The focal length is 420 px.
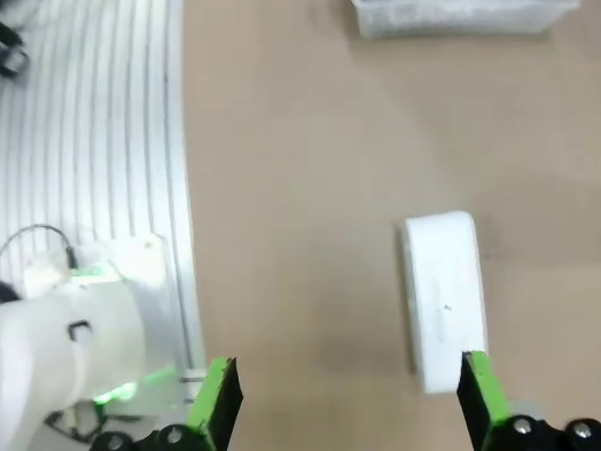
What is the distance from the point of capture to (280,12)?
37.7 cm

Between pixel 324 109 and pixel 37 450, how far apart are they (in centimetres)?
67.0

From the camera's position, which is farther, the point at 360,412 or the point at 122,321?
the point at 122,321

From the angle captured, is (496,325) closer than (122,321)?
Yes

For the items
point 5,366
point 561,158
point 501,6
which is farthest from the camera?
point 561,158

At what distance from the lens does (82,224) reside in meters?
0.515

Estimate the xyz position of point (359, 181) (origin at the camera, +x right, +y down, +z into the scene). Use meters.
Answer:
(0.051, -0.038, 0.355)

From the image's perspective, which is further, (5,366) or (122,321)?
(122,321)

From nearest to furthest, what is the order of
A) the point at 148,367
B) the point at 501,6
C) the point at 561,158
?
the point at 501,6 → the point at 561,158 → the point at 148,367

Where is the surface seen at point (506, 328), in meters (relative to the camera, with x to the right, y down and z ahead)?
(0.185, 0.093, 0.332)

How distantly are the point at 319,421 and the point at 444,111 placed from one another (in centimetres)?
30.4

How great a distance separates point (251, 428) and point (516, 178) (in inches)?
13.23

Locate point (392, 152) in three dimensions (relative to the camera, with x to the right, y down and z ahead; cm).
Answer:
(8.1, -6.5, 35.4)

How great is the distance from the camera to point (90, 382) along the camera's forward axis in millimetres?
359

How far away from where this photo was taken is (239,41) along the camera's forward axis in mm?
378

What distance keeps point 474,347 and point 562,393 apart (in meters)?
0.158

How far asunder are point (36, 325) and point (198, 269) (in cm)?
16.0

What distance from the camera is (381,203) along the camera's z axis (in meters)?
0.352

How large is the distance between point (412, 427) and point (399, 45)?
35.8cm

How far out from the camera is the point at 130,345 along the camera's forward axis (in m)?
0.437

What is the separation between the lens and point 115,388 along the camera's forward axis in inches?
17.15

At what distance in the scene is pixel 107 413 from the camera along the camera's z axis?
48.4cm

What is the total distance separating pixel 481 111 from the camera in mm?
349
